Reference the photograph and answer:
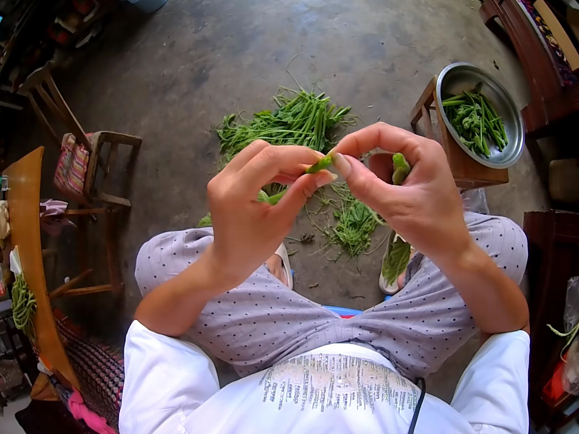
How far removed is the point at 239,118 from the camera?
839mm

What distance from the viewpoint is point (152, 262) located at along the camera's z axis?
31.9 cm

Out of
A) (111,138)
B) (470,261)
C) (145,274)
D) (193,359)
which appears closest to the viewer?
(470,261)

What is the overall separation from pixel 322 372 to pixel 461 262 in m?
0.220

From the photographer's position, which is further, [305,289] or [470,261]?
[305,289]

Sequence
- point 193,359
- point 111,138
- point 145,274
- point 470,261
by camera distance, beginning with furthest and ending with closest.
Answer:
point 111,138
point 145,274
point 193,359
point 470,261

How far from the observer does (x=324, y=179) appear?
19.2cm

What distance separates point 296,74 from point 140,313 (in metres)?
0.873

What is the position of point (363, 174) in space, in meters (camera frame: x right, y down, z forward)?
(0.049, -0.029, 0.154)

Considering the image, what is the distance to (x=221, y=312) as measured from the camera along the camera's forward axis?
364 mm

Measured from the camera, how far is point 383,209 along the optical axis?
151mm

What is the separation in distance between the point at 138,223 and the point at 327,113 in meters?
0.918

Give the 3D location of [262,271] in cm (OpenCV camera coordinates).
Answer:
(-5.4, 10.8, 46.9)

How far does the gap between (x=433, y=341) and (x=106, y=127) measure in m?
1.588

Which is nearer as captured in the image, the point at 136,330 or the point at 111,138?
the point at 136,330

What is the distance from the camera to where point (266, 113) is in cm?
78.7

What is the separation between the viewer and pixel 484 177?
0.434 m

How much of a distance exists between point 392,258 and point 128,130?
1.247m

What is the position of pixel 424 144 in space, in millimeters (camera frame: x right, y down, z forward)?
(91, -49, 140)

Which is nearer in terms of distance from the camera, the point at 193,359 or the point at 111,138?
the point at 193,359

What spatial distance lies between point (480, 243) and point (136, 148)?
124.1 centimetres

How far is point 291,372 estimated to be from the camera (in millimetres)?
251

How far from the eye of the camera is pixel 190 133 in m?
0.880
